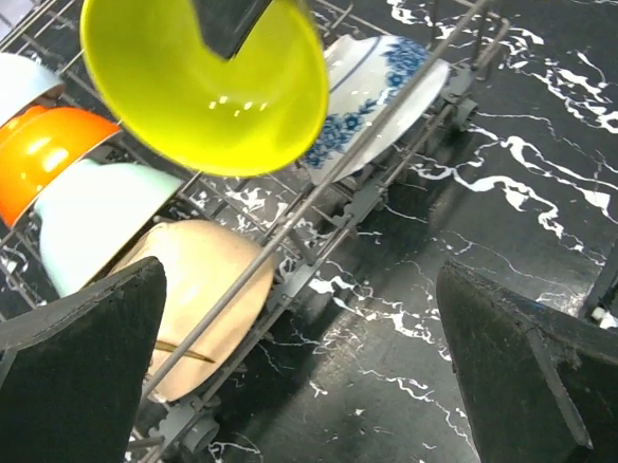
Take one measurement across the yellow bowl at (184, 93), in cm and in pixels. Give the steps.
True span ≈ 11.1 cm
Opposite edges: (81, 36), (328, 98)
Span in the image = √((328 − 81)² + (98 − 36)²) = 255 px
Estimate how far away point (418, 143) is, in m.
0.320
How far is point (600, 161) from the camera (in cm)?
37.5
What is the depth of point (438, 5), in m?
0.466
